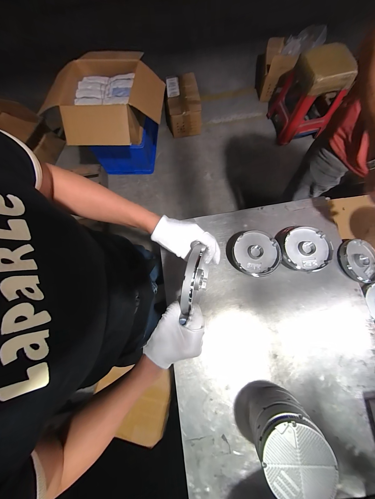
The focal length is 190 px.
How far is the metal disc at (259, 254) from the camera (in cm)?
59.5
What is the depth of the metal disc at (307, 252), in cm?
59.3
